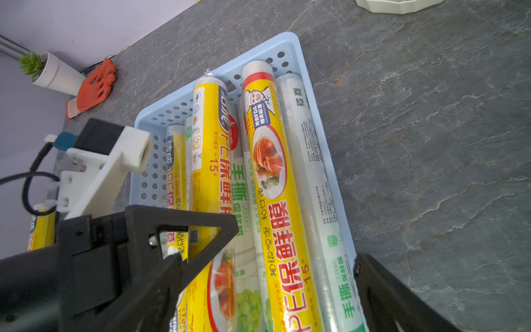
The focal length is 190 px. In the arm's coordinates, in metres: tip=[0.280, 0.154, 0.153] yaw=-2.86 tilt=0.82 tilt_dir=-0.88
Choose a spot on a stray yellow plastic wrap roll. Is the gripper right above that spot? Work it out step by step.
Stray yellow plastic wrap roll: pixel (296, 310)
Spot straight below the gripper: (298, 250)
Offset right in the image ≈ -0.003 m
Offset up in the image ≈ -0.039 m
Image right, in the arm's axes = (cos(yaw), sin(yaw)) = (cos(-2.86), sin(-2.86)) = (-0.961, -0.278)
Image up, in the arm's axes = (-sin(yaw), cos(yaw)) = (0.278, -0.961)
Move = offset right × image right + offset up × image up = -0.003 × (-0.961, -0.278) + (-0.039) × (0.278, -0.961) = (-0.008, 0.038) m
New position = tip + move = (0.280, 0.154) + (-0.008, 0.038) = (0.272, 0.192) m
Length of the move = √((-0.008)² + 0.038²) = 0.039 m
Lined up (within 0.02 m)? 0.039 ≥ 0.02, so no
